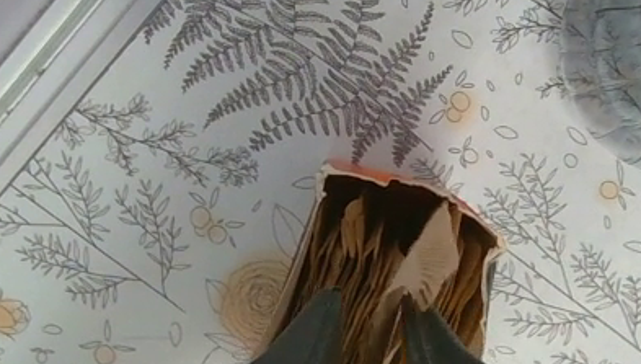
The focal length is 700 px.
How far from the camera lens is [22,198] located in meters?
0.319

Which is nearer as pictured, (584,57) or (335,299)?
(335,299)

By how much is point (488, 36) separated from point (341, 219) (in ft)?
0.495

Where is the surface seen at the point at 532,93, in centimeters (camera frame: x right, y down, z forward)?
(9.4, -3.9, 30.4)

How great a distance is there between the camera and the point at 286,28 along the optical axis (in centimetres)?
30.8

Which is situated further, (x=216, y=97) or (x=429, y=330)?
(x=216, y=97)

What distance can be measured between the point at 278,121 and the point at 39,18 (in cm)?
13.3

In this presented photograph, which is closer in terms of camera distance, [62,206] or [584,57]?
[584,57]

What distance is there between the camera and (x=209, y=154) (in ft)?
1.028

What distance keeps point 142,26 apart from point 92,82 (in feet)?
0.109

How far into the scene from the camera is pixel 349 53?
30.7cm

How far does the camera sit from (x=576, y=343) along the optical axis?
311 millimetres

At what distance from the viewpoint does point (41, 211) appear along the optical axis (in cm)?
31.9

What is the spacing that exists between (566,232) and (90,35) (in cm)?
23.3

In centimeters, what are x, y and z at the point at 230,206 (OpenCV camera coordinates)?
(-3.9, 1.1, 31.4)

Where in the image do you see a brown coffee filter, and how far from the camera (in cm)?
(431,265), 17.6 cm

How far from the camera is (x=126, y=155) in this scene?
0.315 meters

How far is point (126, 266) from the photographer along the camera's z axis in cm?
31.9
